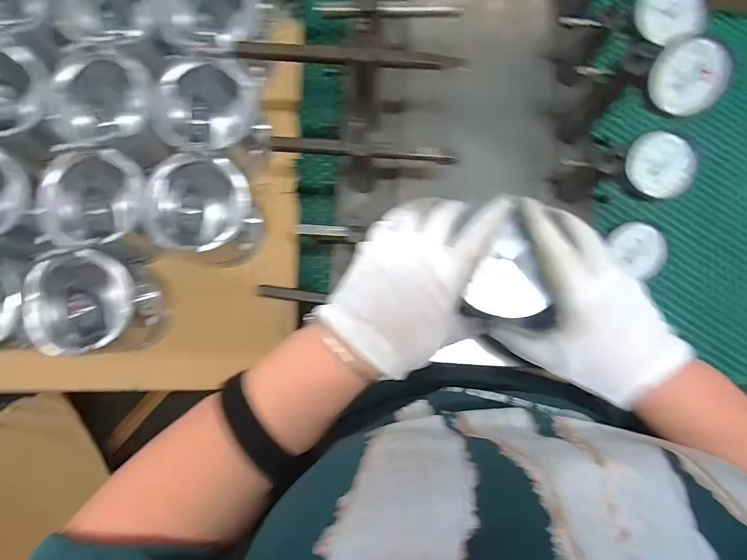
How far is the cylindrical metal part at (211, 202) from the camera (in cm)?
38.2
